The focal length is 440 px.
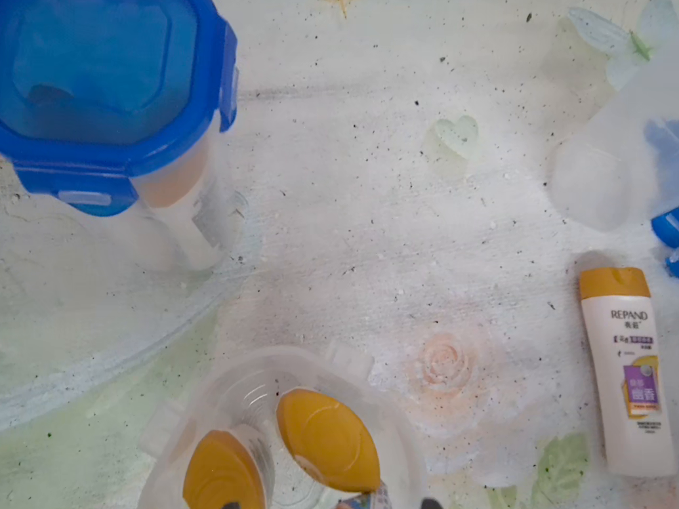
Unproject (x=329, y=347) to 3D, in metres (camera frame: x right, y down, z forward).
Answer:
(-0.007, 0.054, 0.271)

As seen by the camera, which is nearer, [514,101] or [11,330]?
[11,330]

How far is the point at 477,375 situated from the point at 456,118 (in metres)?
0.176

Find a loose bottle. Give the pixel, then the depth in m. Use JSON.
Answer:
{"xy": [628, 375], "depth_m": 0.263}

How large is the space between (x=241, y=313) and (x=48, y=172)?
0.495 ft

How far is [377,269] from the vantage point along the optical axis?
0.291 m

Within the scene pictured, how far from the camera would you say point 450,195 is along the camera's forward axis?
31.5 centimetres

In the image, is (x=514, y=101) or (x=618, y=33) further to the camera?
(x=618, y=33)

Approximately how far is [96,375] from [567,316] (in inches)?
11.77

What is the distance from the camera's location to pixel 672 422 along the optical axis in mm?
285

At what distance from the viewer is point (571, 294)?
0.304 meters

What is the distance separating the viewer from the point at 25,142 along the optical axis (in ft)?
0.434

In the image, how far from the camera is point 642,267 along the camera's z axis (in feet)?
1.043

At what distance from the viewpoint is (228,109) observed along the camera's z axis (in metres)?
0.154

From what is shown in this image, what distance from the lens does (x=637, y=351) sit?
26.9 centimetres

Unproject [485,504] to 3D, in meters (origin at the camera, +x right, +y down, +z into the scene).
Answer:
(0.086, 0.139, 0.254)

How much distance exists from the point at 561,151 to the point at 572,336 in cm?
12.8

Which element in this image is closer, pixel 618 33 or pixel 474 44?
pixel 474 44

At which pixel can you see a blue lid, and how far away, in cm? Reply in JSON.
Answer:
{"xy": [90, 54], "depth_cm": 15.4}
